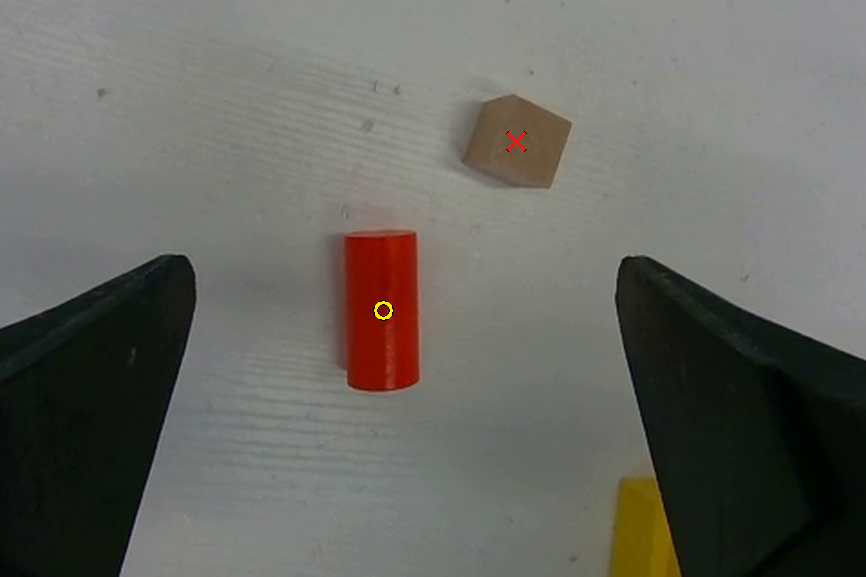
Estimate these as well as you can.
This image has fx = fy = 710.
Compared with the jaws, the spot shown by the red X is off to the right.
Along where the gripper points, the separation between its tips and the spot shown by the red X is 8.8 cm.
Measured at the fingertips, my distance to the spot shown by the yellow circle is 7.9 cm.
